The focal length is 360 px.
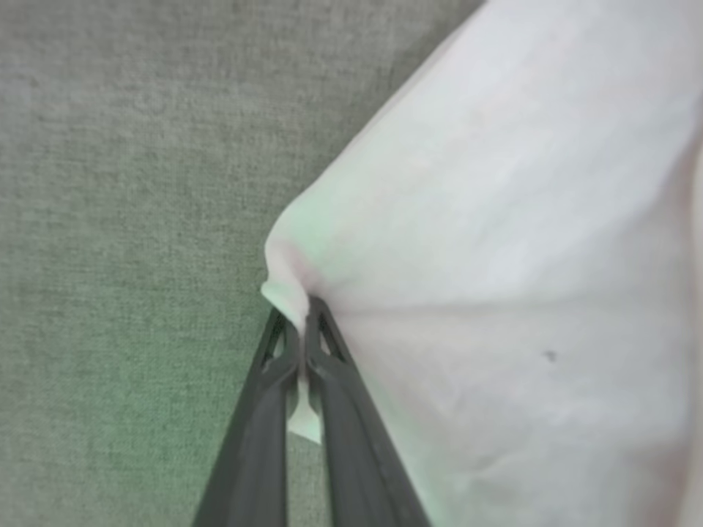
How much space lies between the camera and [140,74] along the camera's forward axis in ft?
0.237

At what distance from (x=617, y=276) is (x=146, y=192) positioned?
0.403 ft

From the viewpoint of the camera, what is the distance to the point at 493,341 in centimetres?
10.3

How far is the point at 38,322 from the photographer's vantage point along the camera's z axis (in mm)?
83

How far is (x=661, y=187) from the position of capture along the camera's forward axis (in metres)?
0.097

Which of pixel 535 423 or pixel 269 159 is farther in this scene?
pixel 535 423

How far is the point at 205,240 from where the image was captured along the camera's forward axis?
0.274ft

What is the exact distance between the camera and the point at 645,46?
0.276 feet

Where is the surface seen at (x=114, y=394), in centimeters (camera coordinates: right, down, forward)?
(-6.5, 3.6, 9.2)

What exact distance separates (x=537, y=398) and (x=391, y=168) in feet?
0.254

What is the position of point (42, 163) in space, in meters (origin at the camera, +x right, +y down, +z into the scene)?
(-0.071, -0.023, 0.074)

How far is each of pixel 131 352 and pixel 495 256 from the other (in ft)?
0.316

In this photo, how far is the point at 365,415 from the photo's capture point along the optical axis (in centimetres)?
6.6

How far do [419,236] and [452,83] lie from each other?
34 mm

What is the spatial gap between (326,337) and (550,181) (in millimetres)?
65

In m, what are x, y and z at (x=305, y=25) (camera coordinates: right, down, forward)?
(-0.010, -0.051, 0.075)

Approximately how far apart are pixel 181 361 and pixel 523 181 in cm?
9.7

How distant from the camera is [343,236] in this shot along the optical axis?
8.6 centimetres

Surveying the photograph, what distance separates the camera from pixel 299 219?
84 mm

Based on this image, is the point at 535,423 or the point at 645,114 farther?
the point at 535,423

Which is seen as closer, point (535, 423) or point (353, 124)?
point (353, 124)
